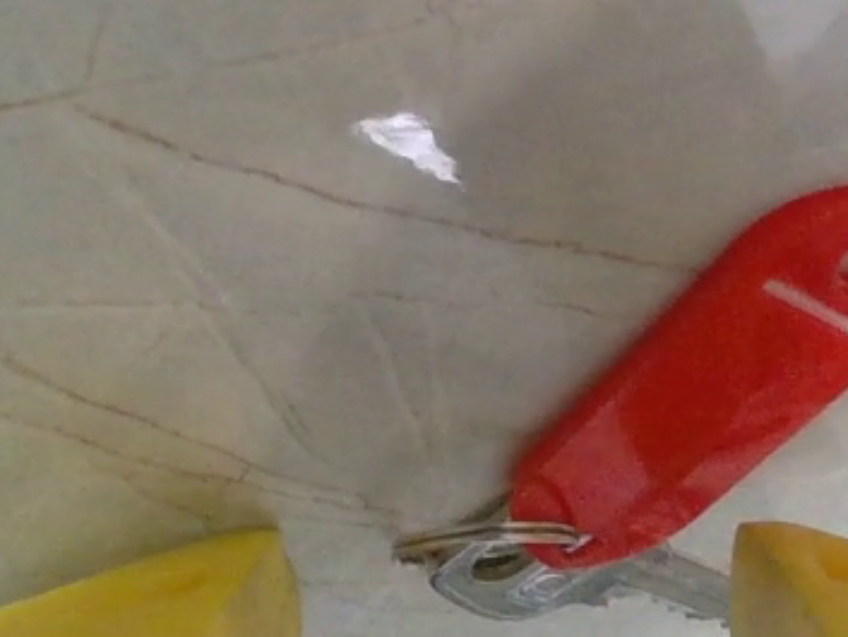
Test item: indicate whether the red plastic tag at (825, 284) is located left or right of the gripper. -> right
